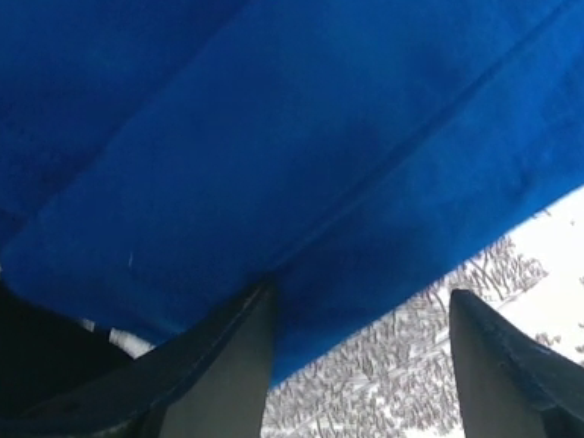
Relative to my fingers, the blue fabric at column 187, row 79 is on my left.
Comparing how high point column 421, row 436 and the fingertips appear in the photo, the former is lower.
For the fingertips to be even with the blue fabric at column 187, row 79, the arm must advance 16mm.
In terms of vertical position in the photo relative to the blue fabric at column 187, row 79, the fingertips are further down.
